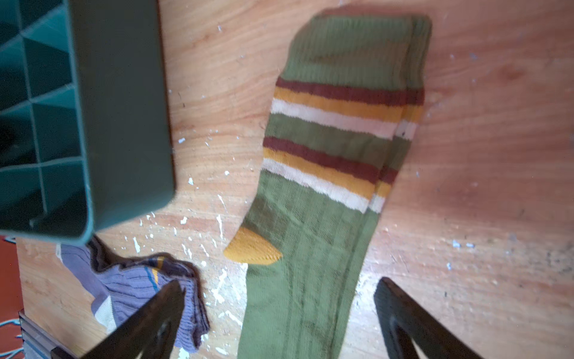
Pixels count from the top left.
Question: The ribbed olive green fabric sock seen at x=349, y=92 — how much sideways and how much up or down to line up?
Answer: 1.9 inches to the right; 2.9 inches up.

Question: Distance of the purple sock seen at x=122, y=282 from the gripper fingertips?
Answer: 11.2 inches.

Question: Compute the depth of the dark green divided tray seen at x=86, y=167 in camera coordinates.
Answer: 5.8 inches.

Question: What's the left-right separation from the fingertips to the dark green divided tray seen at x=86, y=167?
Answer: 5.6 inches to the left.

Question: What's the approach distance from the fingertips to the ribbed olive green fabric sock seen at x=349, y=92?
Answer: 3.1 inches.

